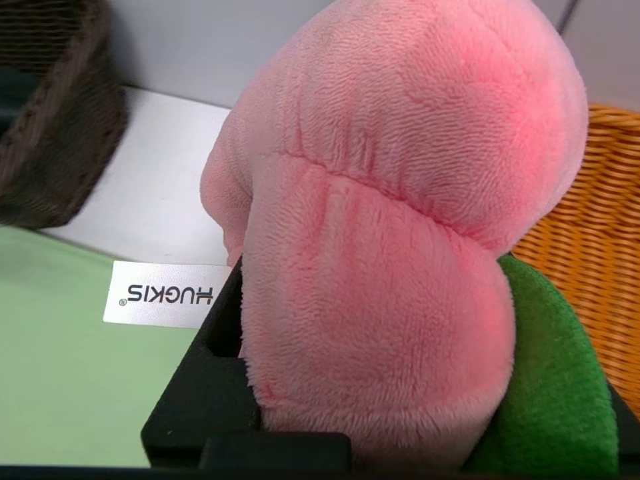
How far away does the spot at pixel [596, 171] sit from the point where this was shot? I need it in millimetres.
Looks like 284 mm.
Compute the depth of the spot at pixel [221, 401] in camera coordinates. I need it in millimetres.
74 mm.
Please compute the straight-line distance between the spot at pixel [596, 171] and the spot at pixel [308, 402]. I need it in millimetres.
I'd say 293 mm.
